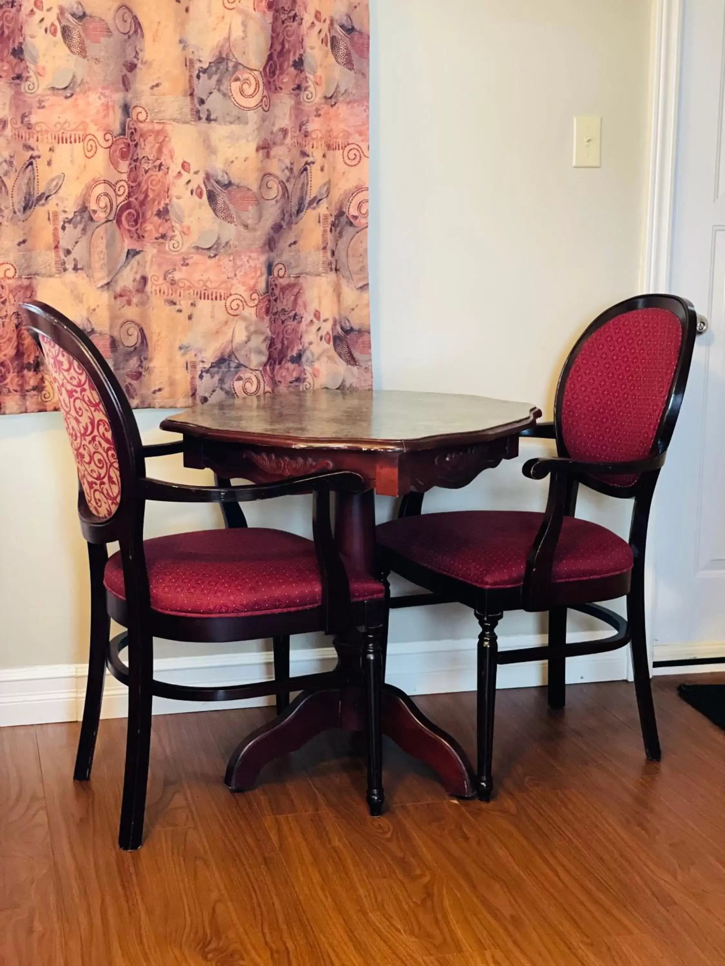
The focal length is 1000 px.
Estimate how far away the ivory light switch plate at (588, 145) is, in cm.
250.0
